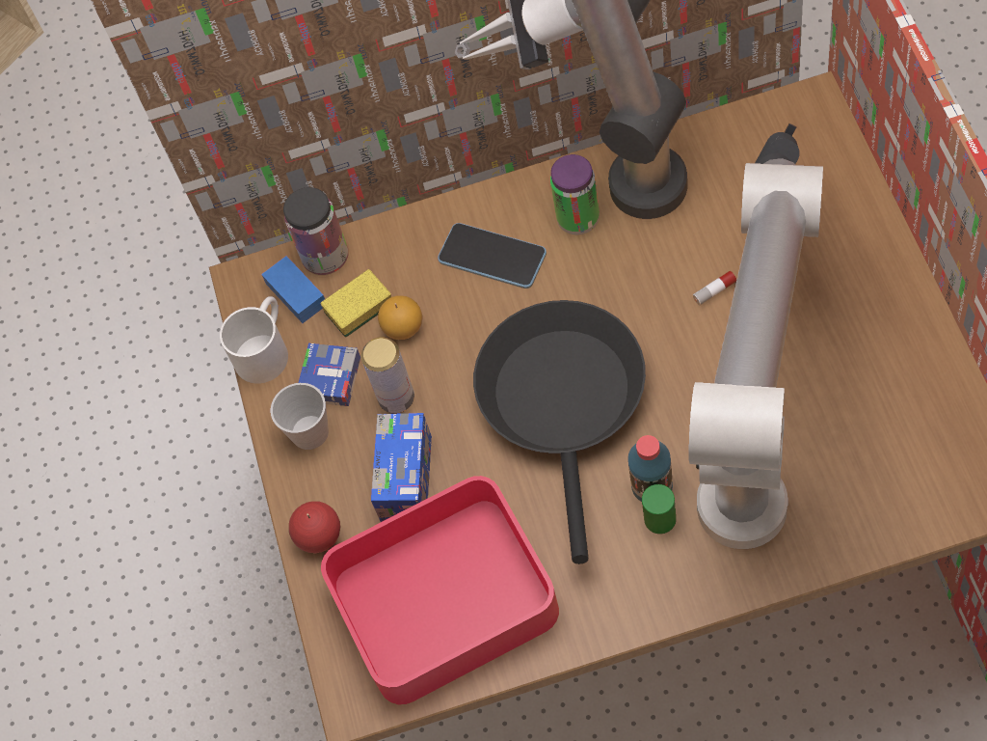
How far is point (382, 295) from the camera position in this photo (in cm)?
254.2

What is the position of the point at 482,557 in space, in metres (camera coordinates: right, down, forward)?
(-0.015, 0.251, 2.357)

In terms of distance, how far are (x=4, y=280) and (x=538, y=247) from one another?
4.661ft

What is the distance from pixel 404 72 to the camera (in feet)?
8.694

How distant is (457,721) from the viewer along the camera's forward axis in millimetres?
2978

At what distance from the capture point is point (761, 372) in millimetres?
1976

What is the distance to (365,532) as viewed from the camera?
232.0cm

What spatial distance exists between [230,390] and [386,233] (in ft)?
2.716

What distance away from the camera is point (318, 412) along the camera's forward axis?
8.123ft

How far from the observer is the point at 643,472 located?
2.289 m

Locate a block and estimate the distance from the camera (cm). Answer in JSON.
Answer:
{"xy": [294, 289], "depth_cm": 256.6}

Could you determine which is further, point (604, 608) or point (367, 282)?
point (367, 282)

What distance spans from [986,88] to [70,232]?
1.856 metres

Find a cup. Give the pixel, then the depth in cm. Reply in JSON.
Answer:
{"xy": [301, 415], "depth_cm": 248.6}

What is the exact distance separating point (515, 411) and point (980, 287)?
650mm

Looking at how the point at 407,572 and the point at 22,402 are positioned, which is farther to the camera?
the point at 22,402

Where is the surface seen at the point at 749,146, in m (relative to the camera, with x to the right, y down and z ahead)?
(0.383, -0.335, 2.621)

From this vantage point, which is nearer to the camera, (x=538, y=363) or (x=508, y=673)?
(x=508, y=673)

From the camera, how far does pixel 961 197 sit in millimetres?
2249
